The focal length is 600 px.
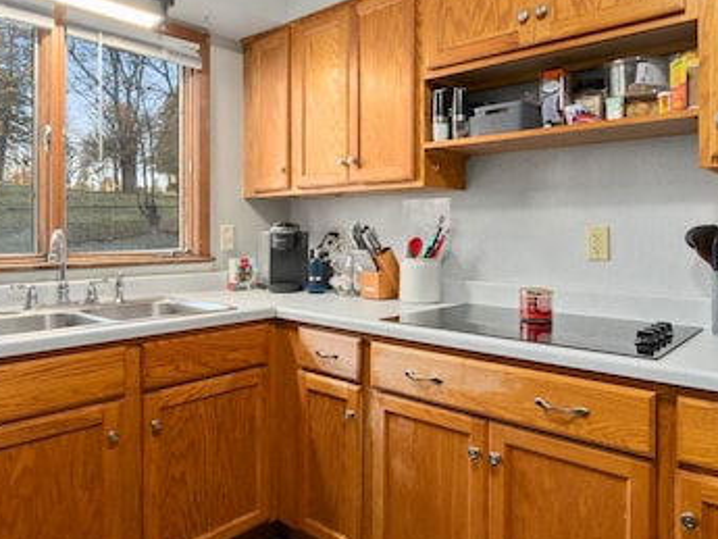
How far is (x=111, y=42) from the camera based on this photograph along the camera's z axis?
238 cm

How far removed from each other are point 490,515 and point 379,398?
451 mm

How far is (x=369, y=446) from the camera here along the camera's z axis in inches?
75.6

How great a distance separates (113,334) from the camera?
169 centimetres

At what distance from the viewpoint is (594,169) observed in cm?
205

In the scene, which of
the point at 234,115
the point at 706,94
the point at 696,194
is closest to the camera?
the point at 706,94

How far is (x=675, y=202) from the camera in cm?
188

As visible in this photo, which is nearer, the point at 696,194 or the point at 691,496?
the point at 691,496

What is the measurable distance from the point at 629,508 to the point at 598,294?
83 centimetres

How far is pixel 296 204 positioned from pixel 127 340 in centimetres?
146

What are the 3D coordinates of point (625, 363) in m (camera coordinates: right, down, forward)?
(0.59, 0.20, 1.36)

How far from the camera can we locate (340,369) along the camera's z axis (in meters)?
1.97

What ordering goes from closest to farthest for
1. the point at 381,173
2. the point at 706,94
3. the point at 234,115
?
the point at 706,94, the point at 381,173, the point at 234,115

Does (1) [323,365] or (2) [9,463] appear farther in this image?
(1) [323,365]

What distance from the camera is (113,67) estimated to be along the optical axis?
244 centimetres

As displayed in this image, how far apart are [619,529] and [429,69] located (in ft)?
5.01

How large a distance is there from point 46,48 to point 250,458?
1712mm

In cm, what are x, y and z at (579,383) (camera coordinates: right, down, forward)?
(52, 27, 144)

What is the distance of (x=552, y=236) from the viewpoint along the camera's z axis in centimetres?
216

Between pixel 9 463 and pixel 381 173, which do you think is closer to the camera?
pixel 9 463

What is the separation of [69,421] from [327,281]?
1302mm

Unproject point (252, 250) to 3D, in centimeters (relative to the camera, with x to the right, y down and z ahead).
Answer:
(-54, -10, 297)

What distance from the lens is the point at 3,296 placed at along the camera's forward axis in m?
2.04
